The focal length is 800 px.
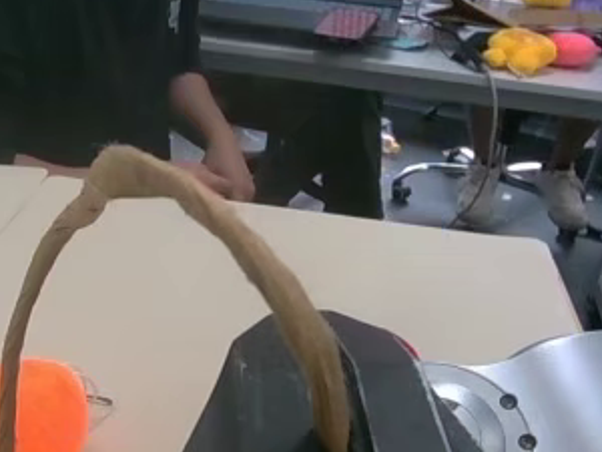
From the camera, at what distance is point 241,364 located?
7.4 centimetres

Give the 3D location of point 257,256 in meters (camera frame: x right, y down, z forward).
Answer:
(-0.004, 0.003, 0.068)

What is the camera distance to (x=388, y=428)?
0.216 ft

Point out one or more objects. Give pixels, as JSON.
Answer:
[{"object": "handle", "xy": [175, 195]}]

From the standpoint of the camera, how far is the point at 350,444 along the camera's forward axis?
66 millimetres

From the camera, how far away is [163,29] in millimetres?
916

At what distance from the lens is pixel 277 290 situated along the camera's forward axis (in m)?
0.070

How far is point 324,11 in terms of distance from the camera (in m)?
1.237

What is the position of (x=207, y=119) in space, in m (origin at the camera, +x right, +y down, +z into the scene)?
(-0.115, -0.128, 0.961)

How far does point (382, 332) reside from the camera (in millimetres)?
77

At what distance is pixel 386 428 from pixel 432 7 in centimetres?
137.1

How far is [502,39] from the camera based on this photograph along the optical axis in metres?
1.055
